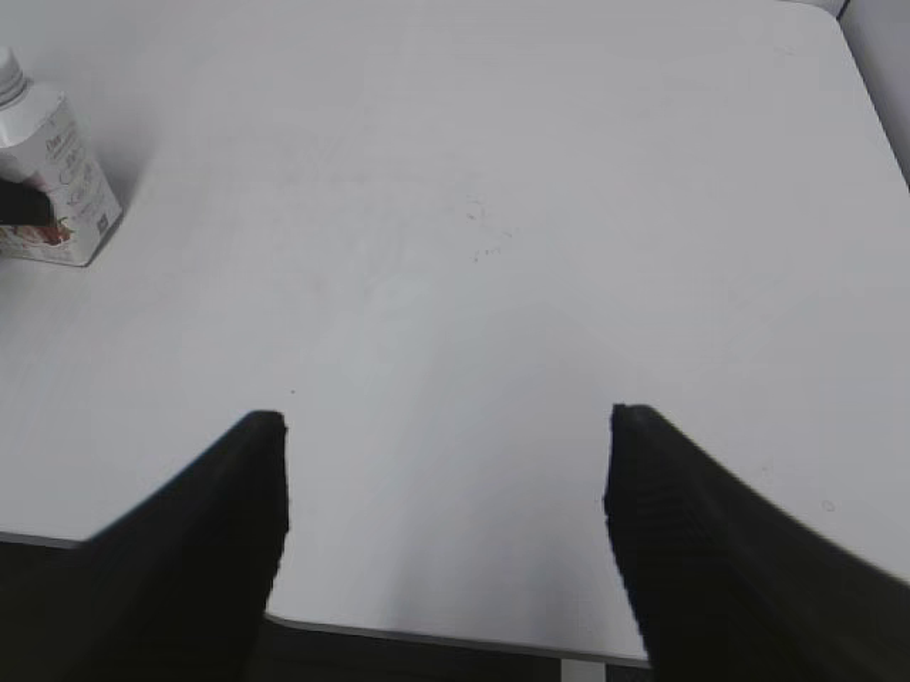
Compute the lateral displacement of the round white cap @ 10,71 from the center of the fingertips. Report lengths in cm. Left 22.2 centimeters
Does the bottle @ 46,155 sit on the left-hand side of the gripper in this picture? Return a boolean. True
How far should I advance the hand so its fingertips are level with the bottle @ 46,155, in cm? Roughly 29.2 centimeters
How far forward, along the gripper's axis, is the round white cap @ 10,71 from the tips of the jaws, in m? Roughly 0.289 meters
